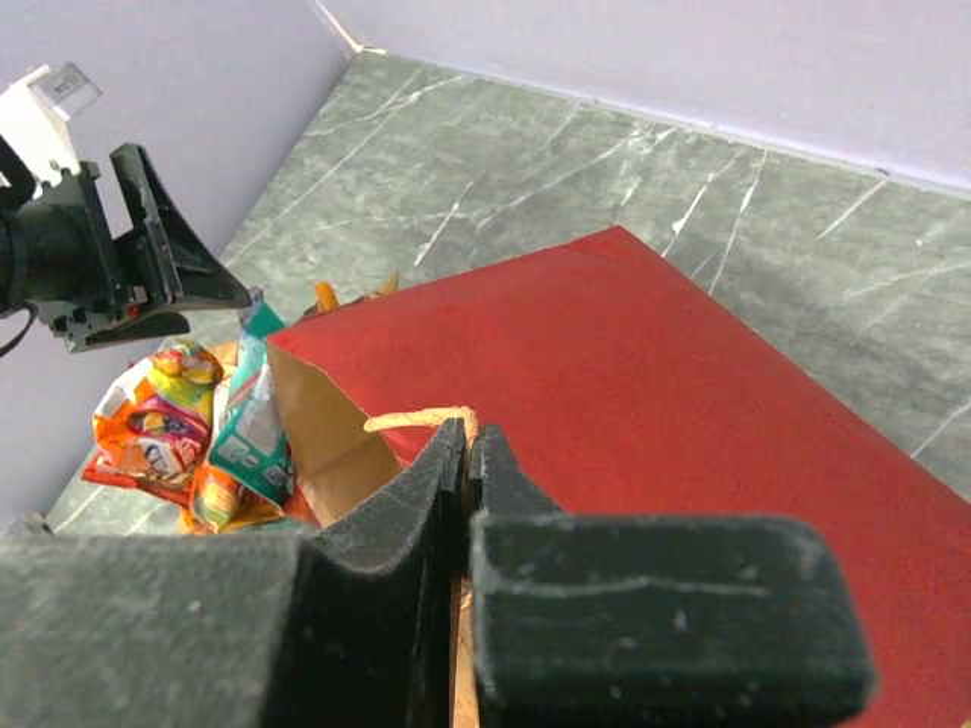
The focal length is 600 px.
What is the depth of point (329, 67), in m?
0.782
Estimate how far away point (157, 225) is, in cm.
35.3
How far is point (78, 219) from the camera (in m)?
0.341
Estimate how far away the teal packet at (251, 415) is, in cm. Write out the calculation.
Actual size ≈ 15.9 cm
Edge pixels: (251, 288), (251, 490)
Size in pixels = 490 - 288 = 202 px
Distance from the camera = focal length × actual size / size in pixels = 600 × 15.9 / 202 = 47.2 cm
